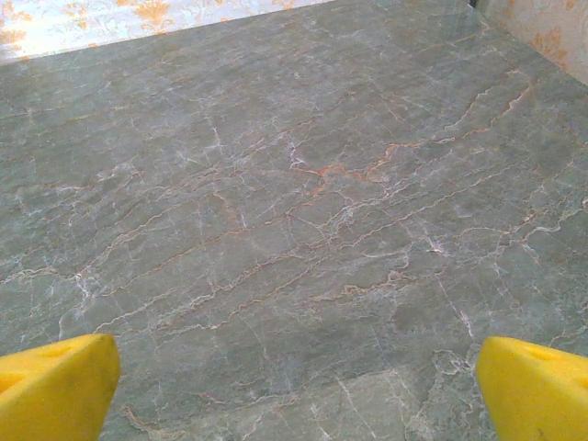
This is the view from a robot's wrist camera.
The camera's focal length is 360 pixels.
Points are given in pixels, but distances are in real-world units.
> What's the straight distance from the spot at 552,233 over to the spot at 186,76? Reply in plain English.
The real-world distance between the spot at 552,233 and the spot at 186,76 is approximately 30 cm.
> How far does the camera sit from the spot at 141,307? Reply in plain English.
The spot at 141,307 is at a depth of 18 cm.
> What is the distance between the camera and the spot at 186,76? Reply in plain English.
Along the camera's viewing axis, the spot at 186,76 is 32 cm out.
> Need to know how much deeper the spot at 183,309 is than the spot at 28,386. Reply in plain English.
The depth of the spot at 183,309 exceeds that of the spot at 28,386 by 11 cm.
